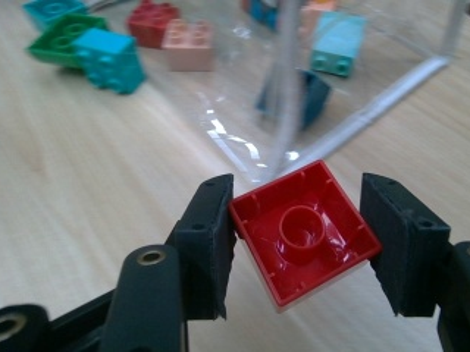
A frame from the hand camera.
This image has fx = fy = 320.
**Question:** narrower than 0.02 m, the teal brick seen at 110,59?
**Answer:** No.

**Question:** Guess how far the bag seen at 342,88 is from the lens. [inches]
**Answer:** 9.2

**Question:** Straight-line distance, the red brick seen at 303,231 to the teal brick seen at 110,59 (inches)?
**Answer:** 6.7

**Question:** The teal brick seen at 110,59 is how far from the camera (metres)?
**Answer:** 0.195

